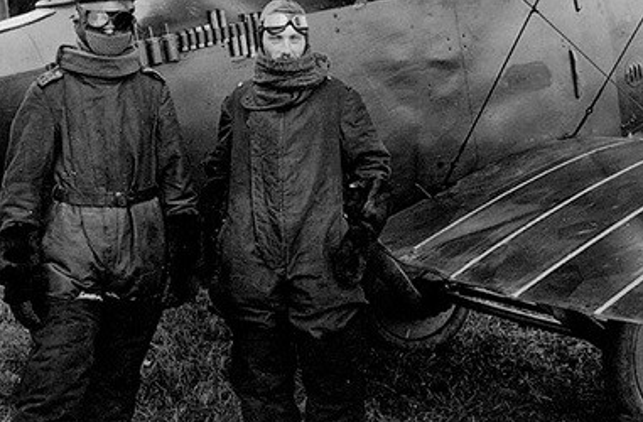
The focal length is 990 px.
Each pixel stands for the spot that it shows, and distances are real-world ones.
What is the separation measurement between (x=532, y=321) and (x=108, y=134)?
8.04 ft

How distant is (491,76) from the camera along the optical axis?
16.2 ft

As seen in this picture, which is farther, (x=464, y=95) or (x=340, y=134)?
(x=464, y=95)

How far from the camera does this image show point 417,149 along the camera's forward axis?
4750 mm

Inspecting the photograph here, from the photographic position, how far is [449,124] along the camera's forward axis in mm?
4845

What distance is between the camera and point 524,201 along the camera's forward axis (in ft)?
14.7

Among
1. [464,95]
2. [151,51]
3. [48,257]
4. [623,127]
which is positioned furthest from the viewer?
[623,127]

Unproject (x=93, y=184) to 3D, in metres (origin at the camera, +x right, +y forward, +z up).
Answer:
(-0.75, 3.27, 0.09)

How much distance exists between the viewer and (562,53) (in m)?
5.25

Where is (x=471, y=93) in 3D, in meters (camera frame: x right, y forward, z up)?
(0.74, 4.89, 0.58)

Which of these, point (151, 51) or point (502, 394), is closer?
point (151, 51)

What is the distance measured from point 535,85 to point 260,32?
2.00m

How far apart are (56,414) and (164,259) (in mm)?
614

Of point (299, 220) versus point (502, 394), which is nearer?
point (299, 220)

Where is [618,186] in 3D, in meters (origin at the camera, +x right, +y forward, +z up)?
(1.31, 4.40, 0.11)

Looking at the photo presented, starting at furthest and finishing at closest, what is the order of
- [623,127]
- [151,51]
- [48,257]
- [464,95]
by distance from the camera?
[623,127] → [464,95] → [151,51] → [48,257]

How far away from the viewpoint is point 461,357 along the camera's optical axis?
5.58 meters

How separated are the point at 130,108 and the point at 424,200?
1896mm

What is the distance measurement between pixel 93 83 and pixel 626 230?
213 centimetres

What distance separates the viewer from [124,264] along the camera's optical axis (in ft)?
10.7

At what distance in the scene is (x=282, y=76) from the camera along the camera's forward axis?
354 cm

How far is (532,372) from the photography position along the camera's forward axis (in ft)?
17.5

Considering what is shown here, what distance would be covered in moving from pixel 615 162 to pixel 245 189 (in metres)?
2.02
